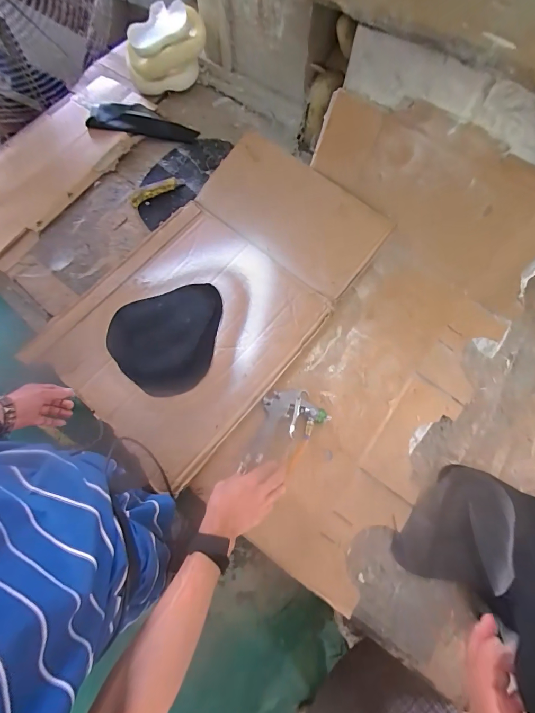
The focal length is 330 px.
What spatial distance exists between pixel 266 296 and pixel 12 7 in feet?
3.519

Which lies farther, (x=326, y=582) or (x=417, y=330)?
(x=417, y=330)

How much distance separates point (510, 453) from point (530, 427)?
0.090 metres

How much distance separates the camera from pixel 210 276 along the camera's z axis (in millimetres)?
808

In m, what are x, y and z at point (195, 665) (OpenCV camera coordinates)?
(-0.253, 1.089, 1.180)

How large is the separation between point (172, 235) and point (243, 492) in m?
0.640

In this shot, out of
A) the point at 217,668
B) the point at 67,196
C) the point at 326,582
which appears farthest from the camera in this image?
the point at 217,668

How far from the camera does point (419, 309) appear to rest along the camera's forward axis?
2.615ft

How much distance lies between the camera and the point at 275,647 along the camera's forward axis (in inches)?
48.58

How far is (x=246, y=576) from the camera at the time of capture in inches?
51.19

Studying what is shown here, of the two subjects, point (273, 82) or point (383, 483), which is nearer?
point (383, 483)

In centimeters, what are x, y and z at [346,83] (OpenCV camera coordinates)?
(16.4, -56.9, 69.7)

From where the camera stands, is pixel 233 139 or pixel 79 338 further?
pixel 233 139

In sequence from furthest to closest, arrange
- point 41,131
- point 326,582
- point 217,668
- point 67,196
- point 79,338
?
point 217,668
point 41,131
point 67,196
point 79,338
point 326,582

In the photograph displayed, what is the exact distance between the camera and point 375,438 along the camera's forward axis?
2.262 feet

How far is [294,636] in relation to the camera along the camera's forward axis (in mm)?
1248

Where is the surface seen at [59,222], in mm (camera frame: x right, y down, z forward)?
(-531, -341, 852)

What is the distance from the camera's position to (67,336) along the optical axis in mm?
768

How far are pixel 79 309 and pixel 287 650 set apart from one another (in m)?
1.374

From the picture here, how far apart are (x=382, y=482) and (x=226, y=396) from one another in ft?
1.175

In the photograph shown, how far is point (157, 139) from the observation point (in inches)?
36.70

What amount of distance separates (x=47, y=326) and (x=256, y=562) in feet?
3.737

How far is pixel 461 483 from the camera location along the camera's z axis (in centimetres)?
66.3
